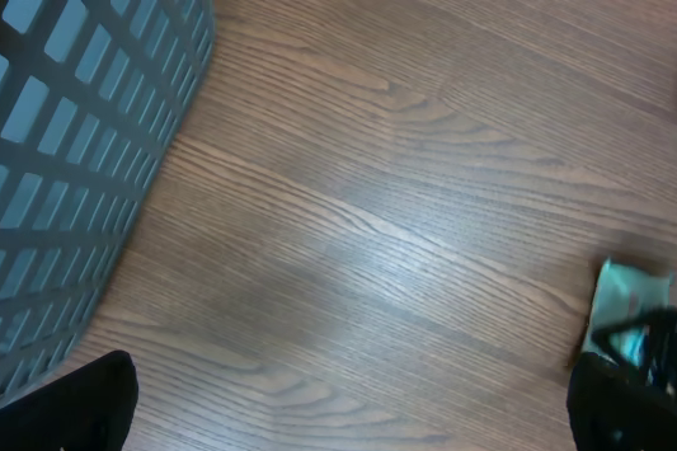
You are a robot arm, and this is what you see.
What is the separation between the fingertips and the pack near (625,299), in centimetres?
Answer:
~39.7 cm
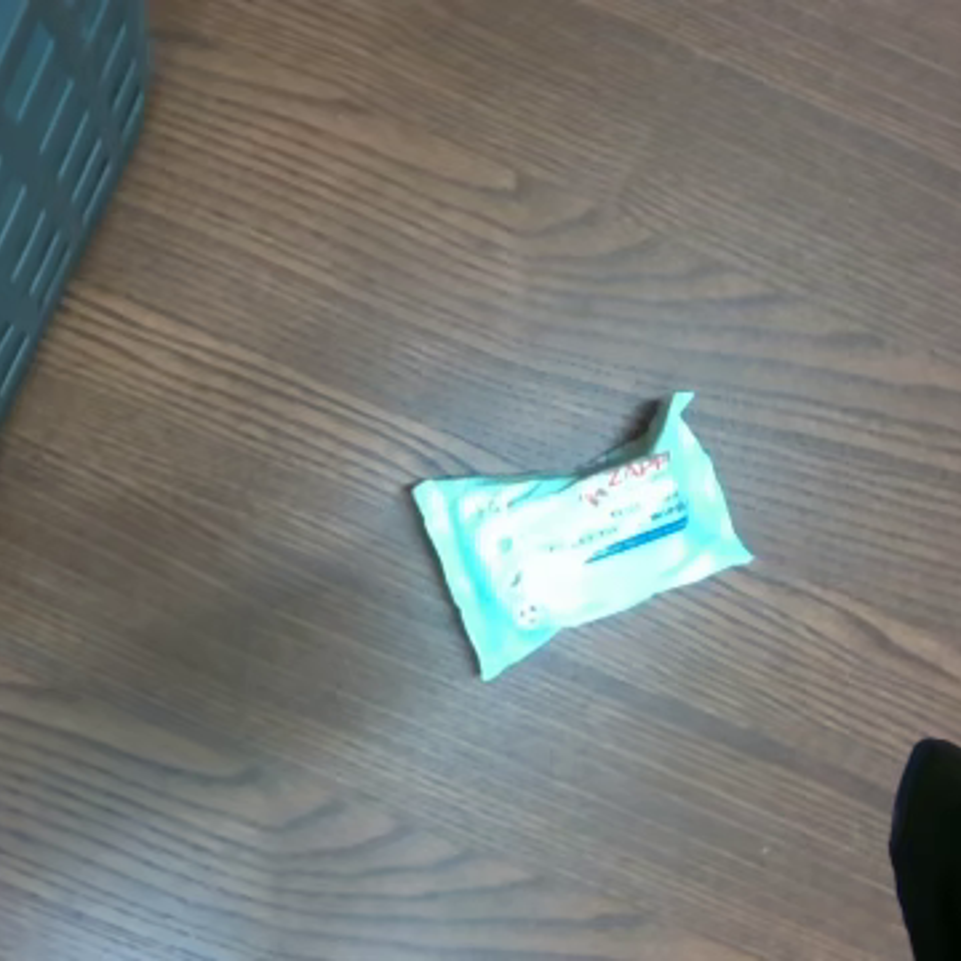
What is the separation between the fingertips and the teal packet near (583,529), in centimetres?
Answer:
~26.3 cm
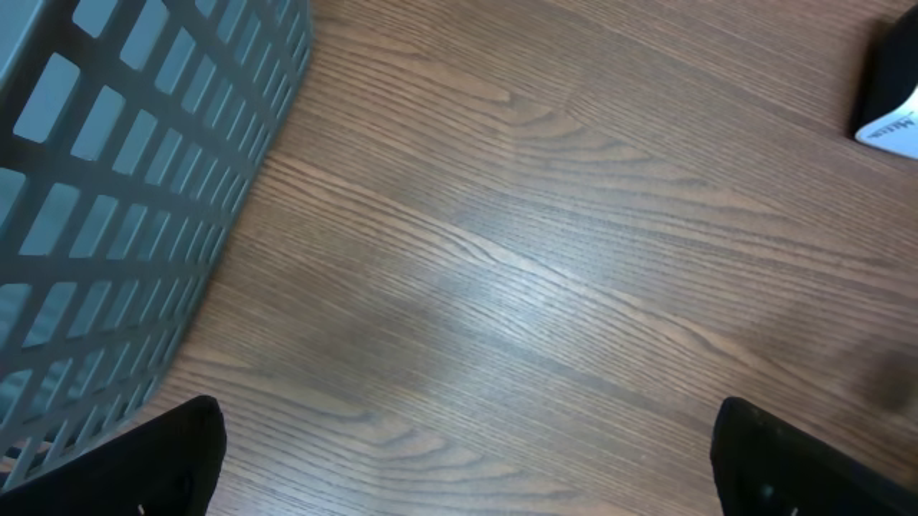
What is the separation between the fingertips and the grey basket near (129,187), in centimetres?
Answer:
~18.1 cm
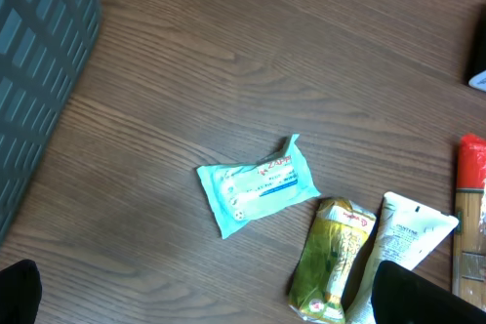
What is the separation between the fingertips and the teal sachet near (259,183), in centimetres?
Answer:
~26.1 cm
